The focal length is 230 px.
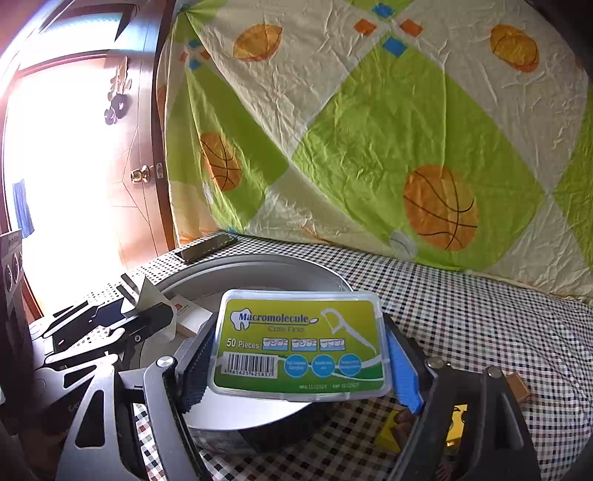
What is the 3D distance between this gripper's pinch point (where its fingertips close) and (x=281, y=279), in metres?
0.223

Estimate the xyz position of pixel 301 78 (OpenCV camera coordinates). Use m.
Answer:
(0.005, -0.352, 0.353)

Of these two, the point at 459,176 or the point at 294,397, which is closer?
the point at 294,397

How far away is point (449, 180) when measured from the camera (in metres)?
0.321

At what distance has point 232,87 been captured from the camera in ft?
1.432

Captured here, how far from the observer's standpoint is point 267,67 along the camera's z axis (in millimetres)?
366

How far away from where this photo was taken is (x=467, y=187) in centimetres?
30.8

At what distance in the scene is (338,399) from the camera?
76 millimetres

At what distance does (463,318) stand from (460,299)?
50 mm

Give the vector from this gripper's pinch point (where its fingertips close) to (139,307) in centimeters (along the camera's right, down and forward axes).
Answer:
(-11.7, 0.2, 0.4)

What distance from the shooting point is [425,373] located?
0.064m

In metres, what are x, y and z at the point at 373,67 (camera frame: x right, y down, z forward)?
(0.134, -0.338, 0.289)

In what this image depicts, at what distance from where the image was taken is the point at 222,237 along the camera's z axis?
586mm

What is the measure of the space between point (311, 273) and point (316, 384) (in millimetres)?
240

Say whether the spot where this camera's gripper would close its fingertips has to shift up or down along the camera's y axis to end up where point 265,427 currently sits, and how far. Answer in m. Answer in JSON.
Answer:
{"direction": "down", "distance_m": 0.074}

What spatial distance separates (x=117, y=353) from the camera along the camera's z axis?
0.093m

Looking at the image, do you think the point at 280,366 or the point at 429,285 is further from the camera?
the point at 429,285

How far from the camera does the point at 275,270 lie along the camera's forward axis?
34.7 cm

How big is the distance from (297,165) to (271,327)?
0.427 meters

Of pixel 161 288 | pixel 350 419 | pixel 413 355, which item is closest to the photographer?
pixel 413 355

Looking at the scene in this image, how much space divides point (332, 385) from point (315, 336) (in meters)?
0.023

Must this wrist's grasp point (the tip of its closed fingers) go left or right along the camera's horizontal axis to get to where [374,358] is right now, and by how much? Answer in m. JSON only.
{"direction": "right", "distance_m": 0.031}

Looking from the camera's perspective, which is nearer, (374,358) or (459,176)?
(374,358)

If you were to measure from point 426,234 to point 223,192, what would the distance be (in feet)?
1.579

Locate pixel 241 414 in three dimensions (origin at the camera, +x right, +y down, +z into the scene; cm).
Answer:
(-5.4, 14.9, 16.9)

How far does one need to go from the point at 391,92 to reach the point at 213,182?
48.1cm

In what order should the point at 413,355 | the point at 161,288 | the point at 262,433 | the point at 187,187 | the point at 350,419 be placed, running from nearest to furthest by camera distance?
1. the point at 413,355
2. the point at 262,433
3. the point at 350,419
4. the point at 161,288
5. the point at 187,187
